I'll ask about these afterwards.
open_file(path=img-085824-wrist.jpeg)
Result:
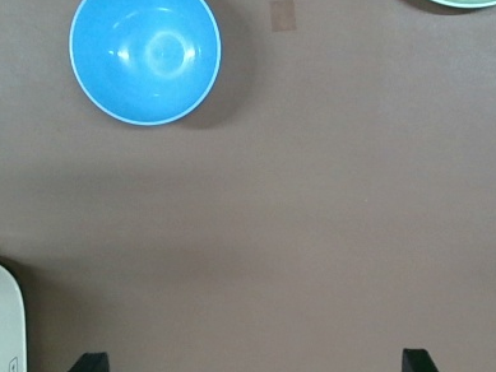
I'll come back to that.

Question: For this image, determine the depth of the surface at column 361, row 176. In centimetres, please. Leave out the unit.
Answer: 49.2

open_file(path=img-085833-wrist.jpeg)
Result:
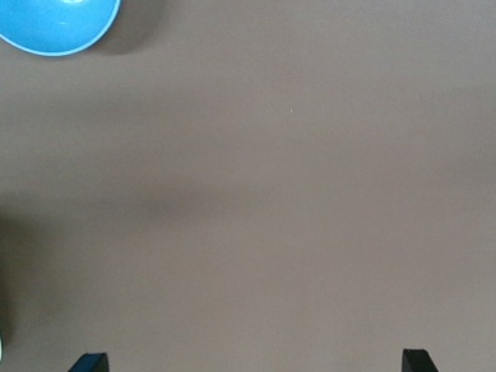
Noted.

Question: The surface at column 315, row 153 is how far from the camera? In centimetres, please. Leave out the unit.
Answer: 52.9

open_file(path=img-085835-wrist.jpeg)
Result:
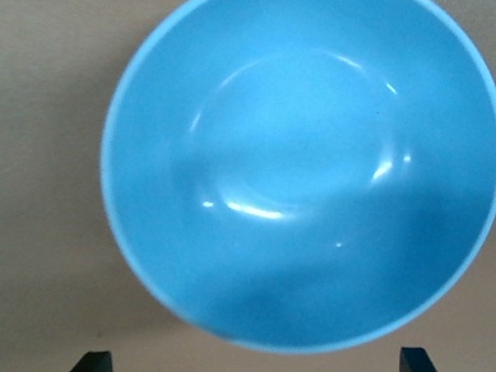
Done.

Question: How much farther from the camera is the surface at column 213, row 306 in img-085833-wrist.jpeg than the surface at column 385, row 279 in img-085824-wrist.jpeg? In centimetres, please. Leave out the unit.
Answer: 9.1

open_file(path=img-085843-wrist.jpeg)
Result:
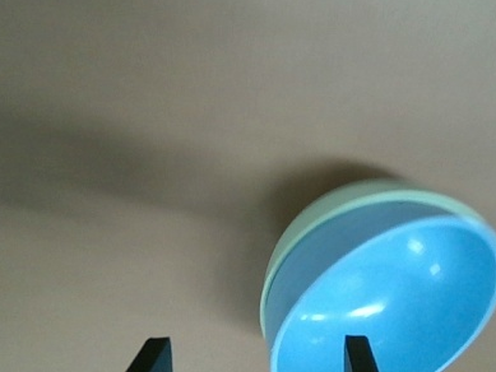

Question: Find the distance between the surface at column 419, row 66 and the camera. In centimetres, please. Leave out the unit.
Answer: 26.1

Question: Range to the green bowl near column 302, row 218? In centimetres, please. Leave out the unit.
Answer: 25.7

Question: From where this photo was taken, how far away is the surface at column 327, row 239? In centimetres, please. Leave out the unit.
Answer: 22.9

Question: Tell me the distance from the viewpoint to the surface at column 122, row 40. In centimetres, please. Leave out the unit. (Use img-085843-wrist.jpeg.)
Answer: 24.4

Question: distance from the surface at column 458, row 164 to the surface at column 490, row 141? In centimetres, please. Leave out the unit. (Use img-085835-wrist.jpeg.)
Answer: 1.7

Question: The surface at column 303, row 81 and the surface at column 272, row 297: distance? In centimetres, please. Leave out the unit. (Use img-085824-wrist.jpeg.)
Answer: 22.6

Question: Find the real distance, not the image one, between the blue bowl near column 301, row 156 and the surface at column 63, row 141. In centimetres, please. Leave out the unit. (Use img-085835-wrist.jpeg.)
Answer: 9.9

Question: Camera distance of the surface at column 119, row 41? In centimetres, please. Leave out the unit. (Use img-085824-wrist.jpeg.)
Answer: 47.3

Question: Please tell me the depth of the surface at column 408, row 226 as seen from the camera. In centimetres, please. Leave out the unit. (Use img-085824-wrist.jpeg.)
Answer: 49.5

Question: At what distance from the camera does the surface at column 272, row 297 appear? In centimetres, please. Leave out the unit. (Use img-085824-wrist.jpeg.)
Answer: 52.3

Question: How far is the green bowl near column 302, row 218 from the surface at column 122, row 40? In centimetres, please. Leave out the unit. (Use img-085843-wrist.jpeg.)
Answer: 12.6

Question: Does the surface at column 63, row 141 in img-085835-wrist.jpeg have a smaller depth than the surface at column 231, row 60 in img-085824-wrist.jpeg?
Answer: yes

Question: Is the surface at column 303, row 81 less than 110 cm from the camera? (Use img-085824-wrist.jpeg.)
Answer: yes

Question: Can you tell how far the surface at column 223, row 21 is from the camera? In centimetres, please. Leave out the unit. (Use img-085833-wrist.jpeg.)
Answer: 48.8

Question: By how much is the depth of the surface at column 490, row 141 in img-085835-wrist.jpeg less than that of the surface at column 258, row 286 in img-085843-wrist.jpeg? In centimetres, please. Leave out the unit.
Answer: 15.5

